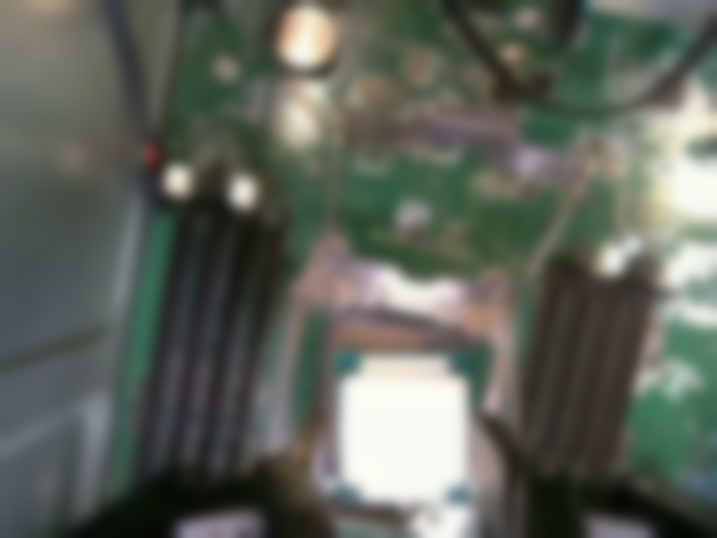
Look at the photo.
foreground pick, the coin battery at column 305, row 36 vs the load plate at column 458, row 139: the load plate
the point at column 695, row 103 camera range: 16.5cm
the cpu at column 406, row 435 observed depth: 15.5cm
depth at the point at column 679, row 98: 16.5cm
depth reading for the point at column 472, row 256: 16.9cm
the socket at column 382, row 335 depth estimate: 16.6cm
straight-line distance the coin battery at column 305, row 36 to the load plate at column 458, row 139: 7.5cm
